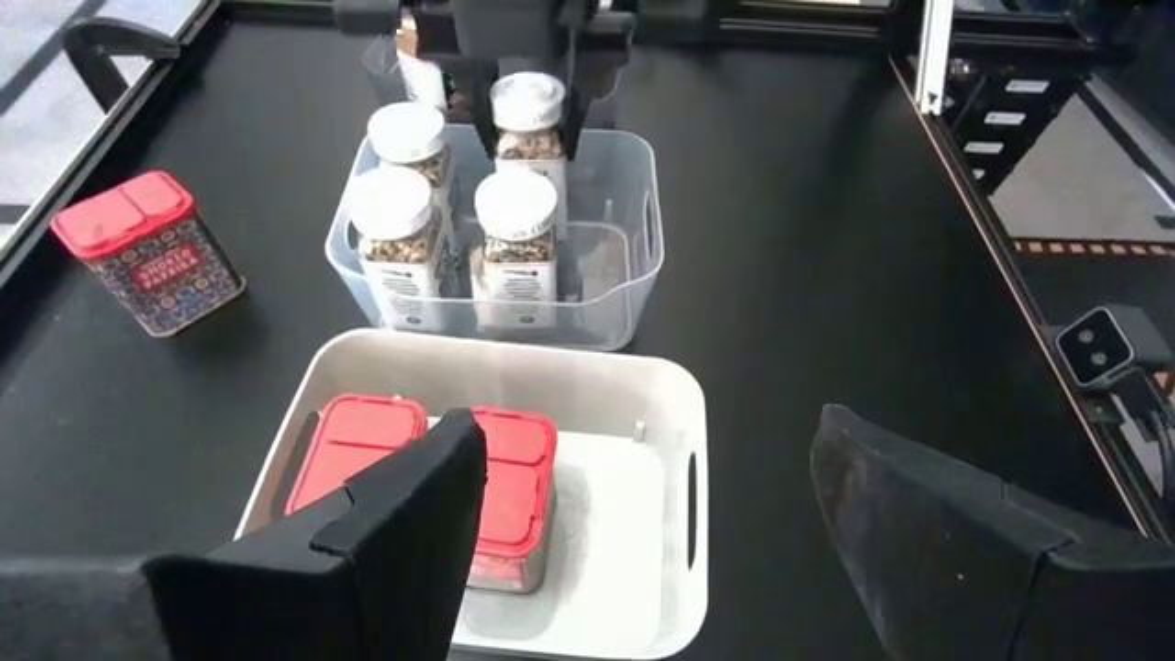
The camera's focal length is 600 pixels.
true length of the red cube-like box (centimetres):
9
